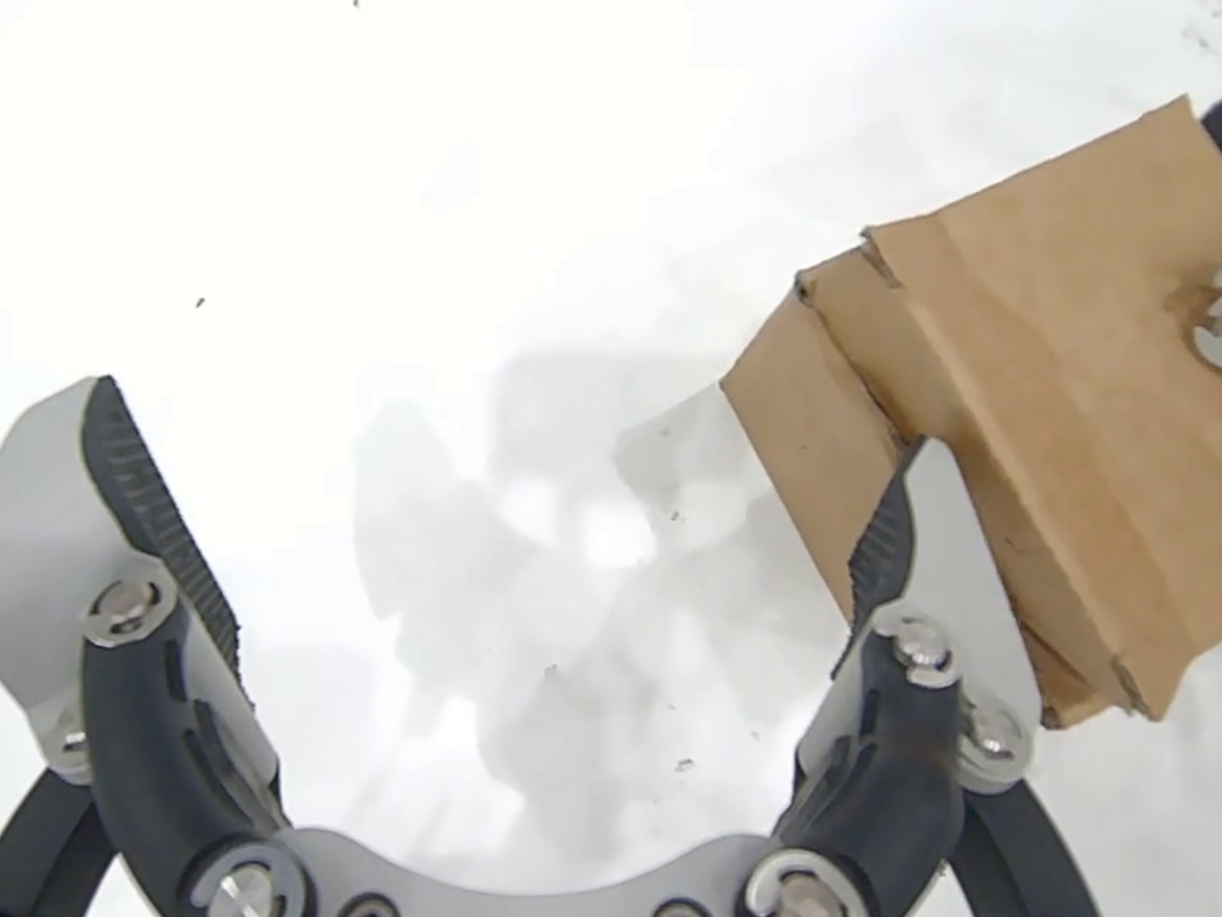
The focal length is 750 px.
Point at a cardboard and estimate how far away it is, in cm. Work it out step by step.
Position in the image: (1152, 496)
Endpoints: (930, 214), (1199, 653)
Apparent size = √((1199 - 930)² + (653 - 214)²) = 515 px
Actual size ≈ 8.0 cm
Depth = focal length × actual size / apparent size = 750 × 8.0 / 515 = 11.7 cm
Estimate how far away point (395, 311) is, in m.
0.221
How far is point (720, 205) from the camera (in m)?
0.217
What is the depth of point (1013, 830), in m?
0.078
